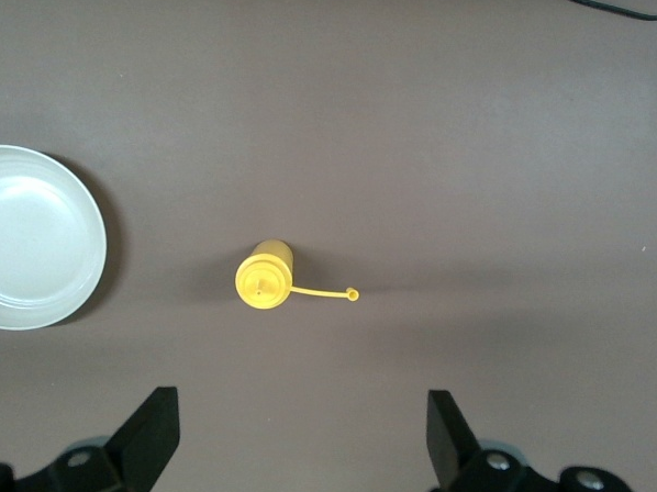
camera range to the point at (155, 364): 19.9 inches
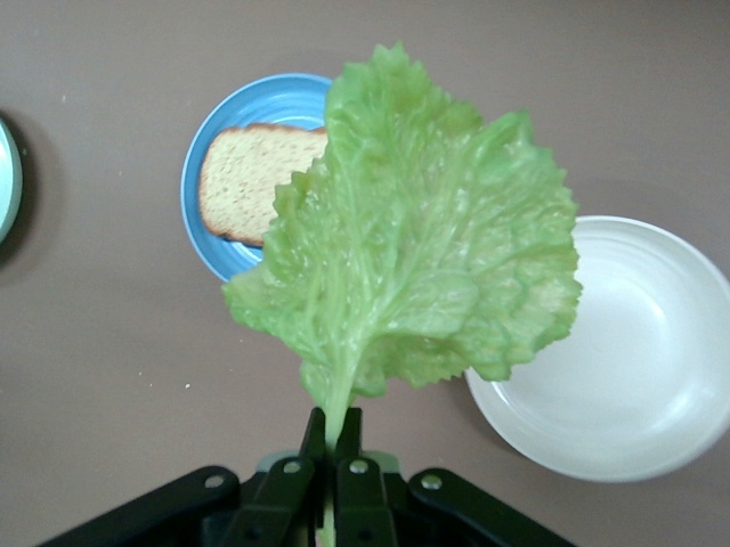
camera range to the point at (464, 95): 15.1 inches
